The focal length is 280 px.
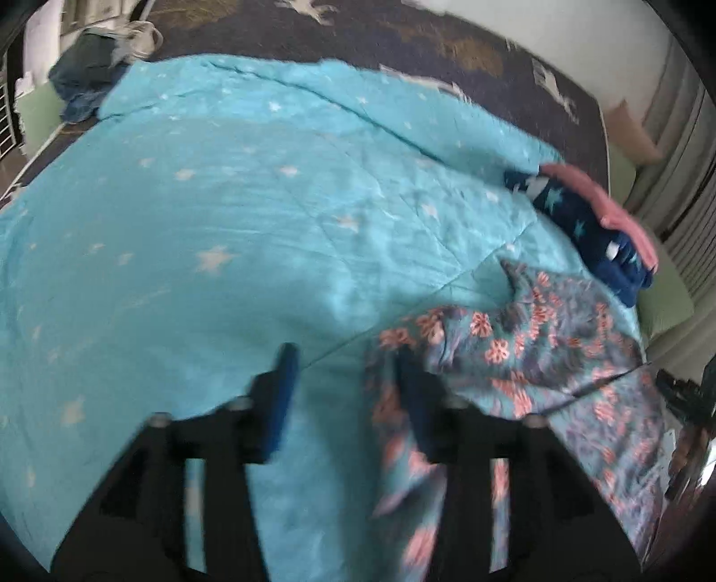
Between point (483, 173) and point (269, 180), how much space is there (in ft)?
1.65

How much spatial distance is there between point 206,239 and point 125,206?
15.9cm

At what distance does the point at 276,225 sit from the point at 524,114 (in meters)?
0.90

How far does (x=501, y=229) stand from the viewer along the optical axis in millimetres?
257

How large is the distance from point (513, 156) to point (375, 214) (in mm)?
592

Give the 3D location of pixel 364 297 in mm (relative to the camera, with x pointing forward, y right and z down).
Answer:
(163, 10, 8)

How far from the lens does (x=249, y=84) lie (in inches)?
19.02

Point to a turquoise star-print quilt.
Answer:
(215, 215)

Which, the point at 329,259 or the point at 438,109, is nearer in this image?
the point at 329,259

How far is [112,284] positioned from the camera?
150mm

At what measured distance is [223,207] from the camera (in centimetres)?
19.7

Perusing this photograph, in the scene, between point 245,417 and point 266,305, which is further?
point 266,305

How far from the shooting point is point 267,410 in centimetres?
7.8

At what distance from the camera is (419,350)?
0.447 feet

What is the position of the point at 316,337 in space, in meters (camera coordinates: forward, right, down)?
(0.141, -0.015, 0.028)

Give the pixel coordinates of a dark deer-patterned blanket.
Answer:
(402,32)

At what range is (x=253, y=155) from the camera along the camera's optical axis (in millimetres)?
255

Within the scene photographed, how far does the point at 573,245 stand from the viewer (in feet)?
0.98

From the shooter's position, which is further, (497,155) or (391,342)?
(497,155)
